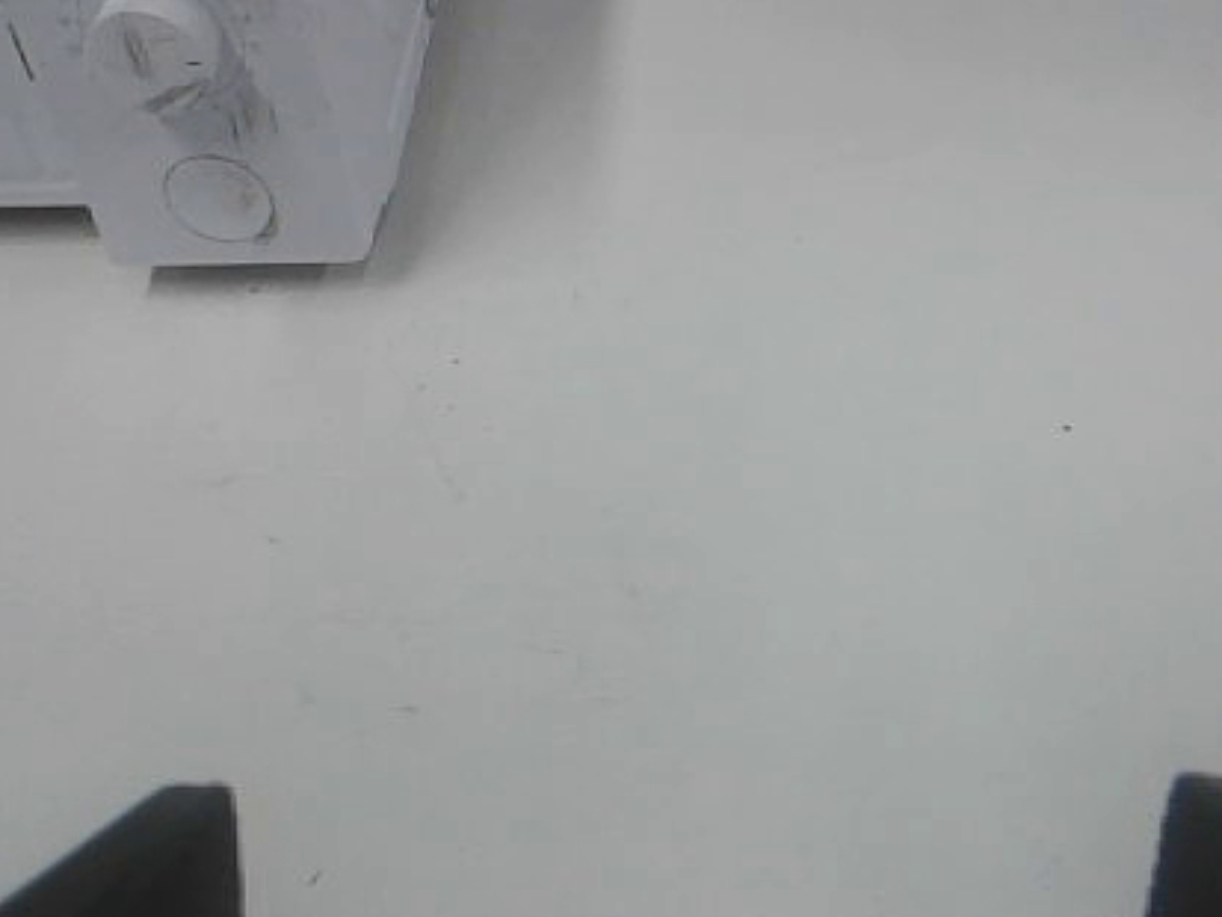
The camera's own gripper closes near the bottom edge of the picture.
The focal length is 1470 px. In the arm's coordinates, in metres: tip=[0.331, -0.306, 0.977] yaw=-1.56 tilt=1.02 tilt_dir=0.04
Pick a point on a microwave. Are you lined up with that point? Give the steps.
Microwave: pixel (309, 1)
Going straight down, the gripper lands: below the picture
Error right in the picture ≈ -0.116 m
Error up in the picture ≈ 0.345 m
Picture right, in the arm's axes = (cos(yaw), sin(yaw)) = (cos(-1.56), sin(-1.56)) = (0.011, -1.000)
Picture up, in the arm's axes = (-sin(yaw), cos(yaw)) = (1.000, 0.011)
Move = error right · picture right + error up · picture up = -0.116 · (0.011, -1.000) + 0.345 · (1.000, 0.011) = (0.344, 0.120) m
Target = tip + move = (0.331, -0.306) + (0.344, 0.120) = (0.675, -0.186) m
Distance to move = √(0.344² + 0.120²) = 0.364 m
Lined up (within 0.02 m)? 0.364 ≥ 0.02, so no
